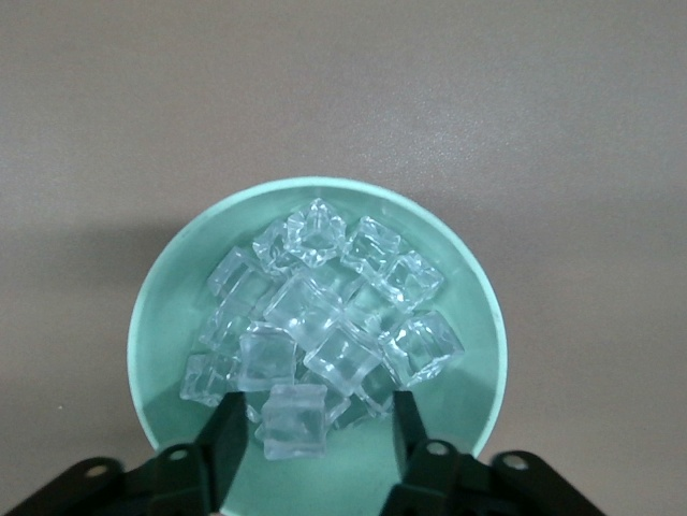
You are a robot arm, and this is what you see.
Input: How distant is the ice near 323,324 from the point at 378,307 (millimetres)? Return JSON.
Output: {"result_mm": 24}
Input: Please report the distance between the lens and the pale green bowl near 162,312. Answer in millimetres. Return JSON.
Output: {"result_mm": 156}
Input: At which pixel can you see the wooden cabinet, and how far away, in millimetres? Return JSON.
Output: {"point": null, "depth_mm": null}
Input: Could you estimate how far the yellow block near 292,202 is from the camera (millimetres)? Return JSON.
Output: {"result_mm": null}
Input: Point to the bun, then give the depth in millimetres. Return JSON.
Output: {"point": null, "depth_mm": null}
